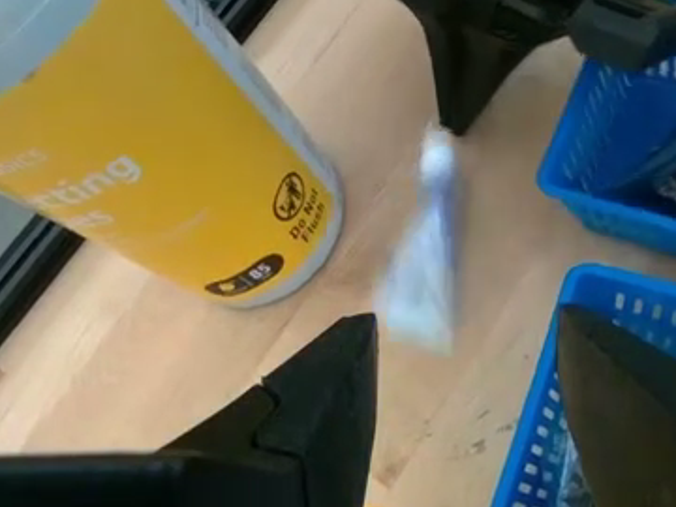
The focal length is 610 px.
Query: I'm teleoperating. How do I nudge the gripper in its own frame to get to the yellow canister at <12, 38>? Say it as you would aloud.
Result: Four inches left, two inches up, three inches forward.
